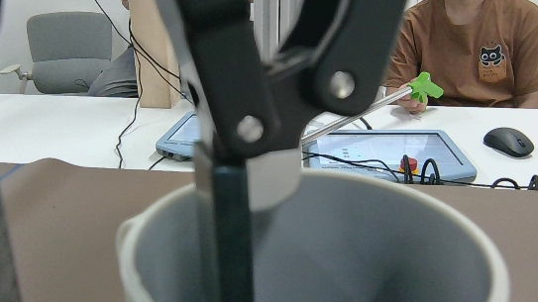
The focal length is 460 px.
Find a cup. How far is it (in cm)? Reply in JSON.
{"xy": [376, 279], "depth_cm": 13.9}
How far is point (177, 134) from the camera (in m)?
1.021
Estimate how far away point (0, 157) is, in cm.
99.8
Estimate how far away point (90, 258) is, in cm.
48.1
